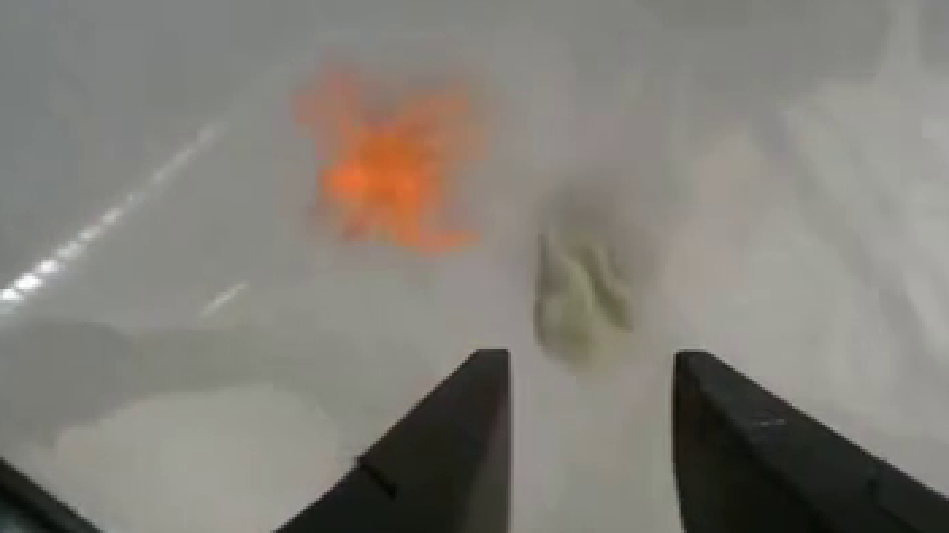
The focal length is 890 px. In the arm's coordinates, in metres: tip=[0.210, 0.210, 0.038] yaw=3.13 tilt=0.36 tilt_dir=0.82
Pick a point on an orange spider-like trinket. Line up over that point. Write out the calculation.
Orange spider-like trinket: at (398, 147)
Going straight down, the gripper lands at: (658, 214)
Error right in the picture ≈ -0.043 m
Error up in the picture ≈ 0.009 m
Picture right, in the arm's axes = (cos(yaw), sin(yaw)) = (cos(3.13), sin(3.13)) = (-1.000, 0.012)
Picture up, in the arm's axes = (-sin(yaw), cos(yaw)) = (-0.012, -1.000)
Move = error right × picture right + error up × picture up = -0.043 × (-1.000, 0.012) + 0.009 × (-0.012, -1.000) = (0.043, -0.010) m
Goal = tip + move = (0.210, 0.210) + (0.043, -0.010) = (0.253, 0.200) m
Length of the move = √(0.043² + (-0.010)²) = 0.044 m
Already lined up (within 0.02 m)? 0.044 ≥ 0.02, so no
